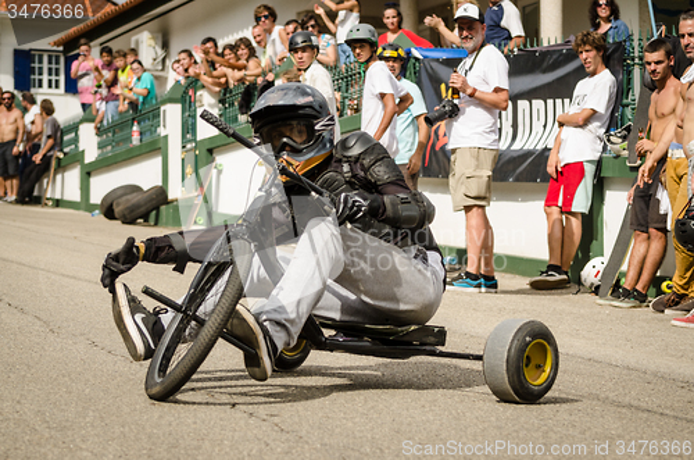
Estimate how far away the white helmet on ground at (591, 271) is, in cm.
799.6
